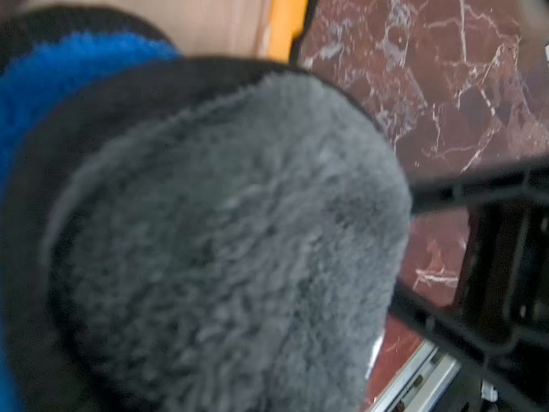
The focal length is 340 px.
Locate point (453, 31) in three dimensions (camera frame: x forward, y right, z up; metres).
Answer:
(0.302, 0.144, 0.130)

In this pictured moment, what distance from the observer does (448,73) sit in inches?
11.58

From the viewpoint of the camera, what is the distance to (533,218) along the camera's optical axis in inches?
3.83

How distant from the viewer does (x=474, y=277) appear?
0.116m

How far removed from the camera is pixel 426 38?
0.280 m

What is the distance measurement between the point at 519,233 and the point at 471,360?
0.116ft

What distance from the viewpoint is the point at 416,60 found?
0.889 feet

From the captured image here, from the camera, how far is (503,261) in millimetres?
102

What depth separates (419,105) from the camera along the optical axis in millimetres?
271

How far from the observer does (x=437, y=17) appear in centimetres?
29.0

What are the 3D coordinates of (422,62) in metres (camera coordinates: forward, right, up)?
(0.275, 0.109, 0.098)

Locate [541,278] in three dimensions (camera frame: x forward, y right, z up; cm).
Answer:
(9.3, 7.0, -1.8)

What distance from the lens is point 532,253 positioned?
0.096 metres

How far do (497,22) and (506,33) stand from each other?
0.017m

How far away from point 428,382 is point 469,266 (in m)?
0.192

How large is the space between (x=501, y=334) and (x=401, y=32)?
225 millimetres
